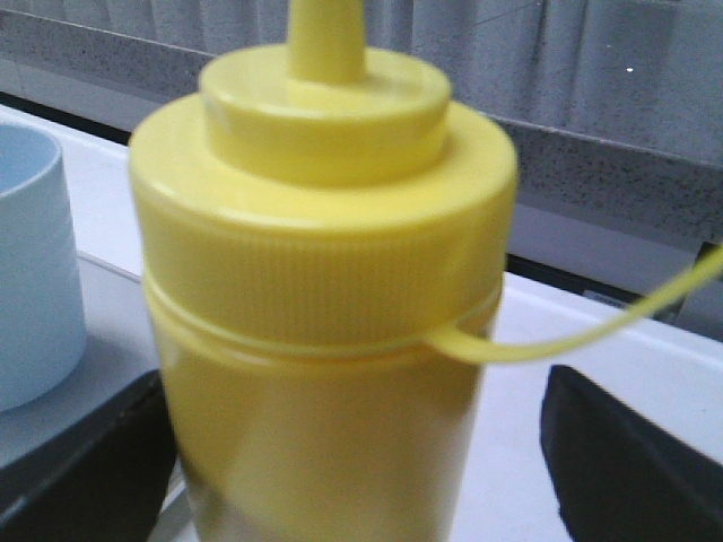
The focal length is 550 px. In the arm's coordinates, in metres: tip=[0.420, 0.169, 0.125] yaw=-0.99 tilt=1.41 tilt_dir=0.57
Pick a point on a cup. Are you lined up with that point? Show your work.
Cup: pixel (41, 302)
Spot straight below the gripper: (372, 410)
Gap right in the image ≈ -0.104 m
Gap up in the image ≈ 0.064 m
Image right, in the arm's axes = (cos(yaw), sin(yaw)) = (cos(-0.99), sin(-0.99)) = (0.549, -0.836)
Image up, in the arm's axes = (-sin(yaw), cos(yaw)) = (0.836, 0.549)
Move = gap right × image right + gap up × image up = -0.104 × (0.549, -0.836) + 0.064 × (0.836, 0.549) = (-0.004, 0.122) m
Goal = tip + move = (0.420, 0.169) + (-0.004, 0.122) = (0.416, 0.291) m
Length of the move = √((-0.004)² + 0.122²) = 0.122 m
Lined up (within 0.02 m)? 0.122 ≥ 0.02, so no
